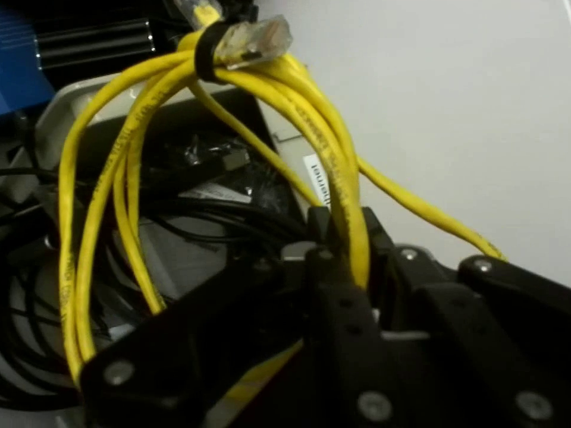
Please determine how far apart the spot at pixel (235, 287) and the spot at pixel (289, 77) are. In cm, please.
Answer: Roughly 6.8 centimeters.
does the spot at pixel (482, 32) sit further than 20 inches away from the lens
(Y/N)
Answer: N
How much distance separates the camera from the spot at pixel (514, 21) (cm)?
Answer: I'd estimate 24.2 centimeters.
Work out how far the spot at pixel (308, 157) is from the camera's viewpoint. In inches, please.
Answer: 10.5 inches from the camera.
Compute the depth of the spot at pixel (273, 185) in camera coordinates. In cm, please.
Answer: The spot at pixel (273, 185) sits about 28.5 centimeters away.
